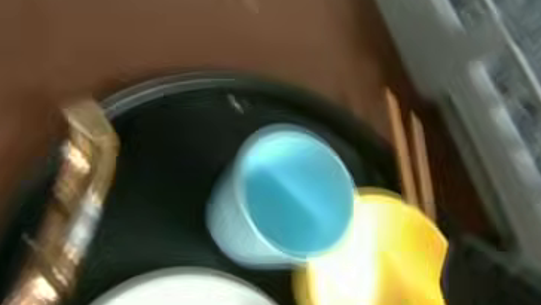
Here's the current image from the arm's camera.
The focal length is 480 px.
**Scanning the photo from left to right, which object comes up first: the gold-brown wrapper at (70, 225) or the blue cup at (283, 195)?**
the gold-brown wrapper

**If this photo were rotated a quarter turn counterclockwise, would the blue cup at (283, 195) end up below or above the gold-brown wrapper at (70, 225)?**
above

